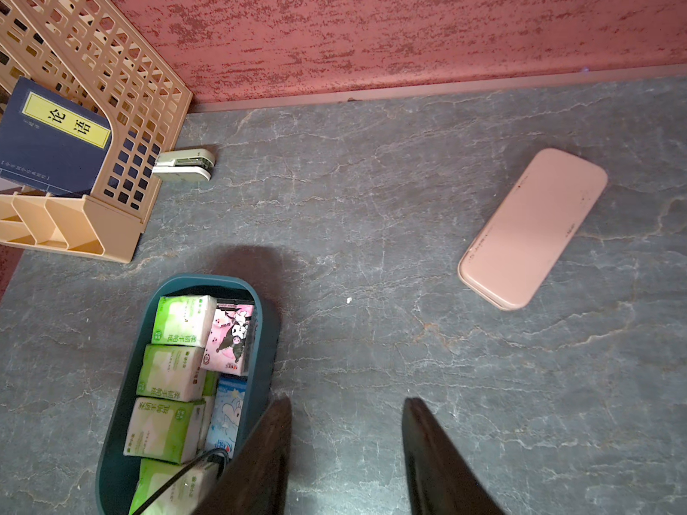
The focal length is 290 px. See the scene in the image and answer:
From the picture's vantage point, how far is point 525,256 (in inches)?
11.22

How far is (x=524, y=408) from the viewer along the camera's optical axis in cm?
27.7

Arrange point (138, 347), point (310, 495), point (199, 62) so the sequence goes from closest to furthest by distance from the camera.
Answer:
point (310, 495), point (138, 347), point (199, 62)

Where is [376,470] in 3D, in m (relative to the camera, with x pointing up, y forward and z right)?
(-0.201, 0.297, 0.033)

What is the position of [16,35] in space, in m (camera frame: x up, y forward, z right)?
(0.278, 0.379, -0.441)

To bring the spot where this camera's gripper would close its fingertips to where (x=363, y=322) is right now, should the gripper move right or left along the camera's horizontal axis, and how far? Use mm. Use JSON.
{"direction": "right", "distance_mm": 23}

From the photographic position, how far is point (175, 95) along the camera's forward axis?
510 millimetres

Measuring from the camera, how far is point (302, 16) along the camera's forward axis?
14.70 inches

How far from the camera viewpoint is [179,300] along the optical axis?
13.60 inches

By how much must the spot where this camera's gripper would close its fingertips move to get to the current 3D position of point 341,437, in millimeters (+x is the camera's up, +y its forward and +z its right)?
(-131, 217, -2)

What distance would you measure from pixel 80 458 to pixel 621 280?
2.224 ft

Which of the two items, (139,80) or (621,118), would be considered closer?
(621,118)

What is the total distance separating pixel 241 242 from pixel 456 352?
0.31 m

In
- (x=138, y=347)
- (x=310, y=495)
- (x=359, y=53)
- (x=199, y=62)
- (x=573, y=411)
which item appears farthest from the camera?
(x=199, y=62)

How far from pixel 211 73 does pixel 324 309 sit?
0.43m

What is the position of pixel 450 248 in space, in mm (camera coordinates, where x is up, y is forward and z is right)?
(10, 337, 124)

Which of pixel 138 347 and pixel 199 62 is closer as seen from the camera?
pixel 138 347

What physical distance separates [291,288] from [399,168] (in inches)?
8.04

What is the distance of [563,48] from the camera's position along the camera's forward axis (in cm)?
35.4

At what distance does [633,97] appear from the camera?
326mm

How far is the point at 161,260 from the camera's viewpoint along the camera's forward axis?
45.0cm

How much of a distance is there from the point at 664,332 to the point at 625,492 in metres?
0.13

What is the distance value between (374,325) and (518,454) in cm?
17.1

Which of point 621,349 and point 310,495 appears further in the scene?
point 310,495

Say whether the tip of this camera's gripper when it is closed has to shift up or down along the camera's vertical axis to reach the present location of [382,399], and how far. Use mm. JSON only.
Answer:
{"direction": "down", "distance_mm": 93}

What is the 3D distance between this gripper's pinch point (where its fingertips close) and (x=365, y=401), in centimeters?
24.2

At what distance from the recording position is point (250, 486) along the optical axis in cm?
6.6
